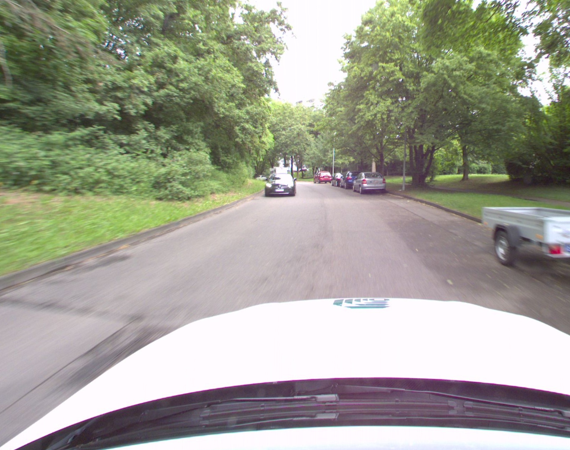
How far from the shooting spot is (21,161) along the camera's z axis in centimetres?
951

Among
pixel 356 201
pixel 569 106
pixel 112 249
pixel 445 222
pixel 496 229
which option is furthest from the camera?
pixel 569 106

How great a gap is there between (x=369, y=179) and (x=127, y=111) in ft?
43.9

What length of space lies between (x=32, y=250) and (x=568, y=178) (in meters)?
25.0

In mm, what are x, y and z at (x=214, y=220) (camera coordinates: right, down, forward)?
(-1997, -190, 11408)

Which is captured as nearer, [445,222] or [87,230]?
[87,230]

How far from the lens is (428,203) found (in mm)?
13875

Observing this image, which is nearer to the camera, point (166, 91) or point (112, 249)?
point (112, 249)

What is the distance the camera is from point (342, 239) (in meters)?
7.67

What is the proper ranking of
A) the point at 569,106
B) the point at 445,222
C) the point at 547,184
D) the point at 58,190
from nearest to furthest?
the point at 445,222
the point at 58,190
the point at 569,106
the point at 547,184

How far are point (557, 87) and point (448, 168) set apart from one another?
17558mm

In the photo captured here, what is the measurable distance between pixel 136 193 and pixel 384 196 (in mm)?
12087

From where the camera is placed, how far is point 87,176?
10916 millimetres

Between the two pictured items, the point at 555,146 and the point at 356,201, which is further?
the point at 555,146

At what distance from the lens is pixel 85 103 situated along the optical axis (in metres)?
11.8

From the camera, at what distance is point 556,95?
19295 mm

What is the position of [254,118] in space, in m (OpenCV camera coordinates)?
(-1.56, -5.92, 19.48)

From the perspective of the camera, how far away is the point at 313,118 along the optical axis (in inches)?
2946

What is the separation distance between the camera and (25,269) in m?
5.96

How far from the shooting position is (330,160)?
49218 mm

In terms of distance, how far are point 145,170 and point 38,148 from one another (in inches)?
146

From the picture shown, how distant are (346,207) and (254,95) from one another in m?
15.0

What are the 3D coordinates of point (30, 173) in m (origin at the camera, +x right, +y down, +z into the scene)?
(-5.92, -1.35, 9.71)
